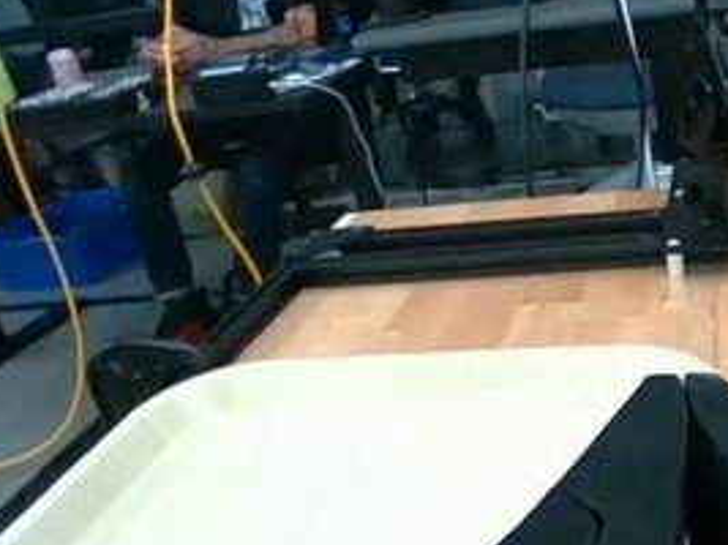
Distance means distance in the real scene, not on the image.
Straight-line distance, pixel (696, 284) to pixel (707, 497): 53.3 centimeters.
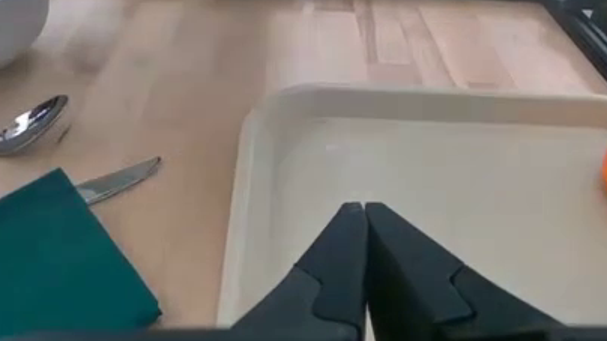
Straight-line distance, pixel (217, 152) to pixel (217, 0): 25.2 centimeters.
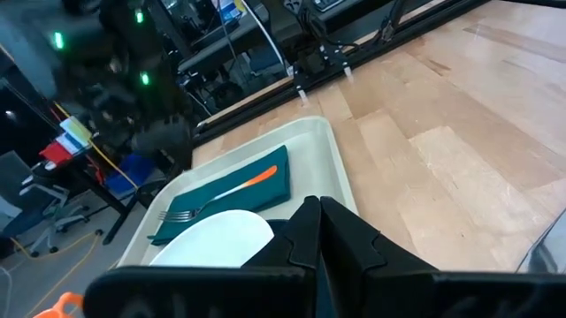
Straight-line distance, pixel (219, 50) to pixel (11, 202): 335.5 centimeters.
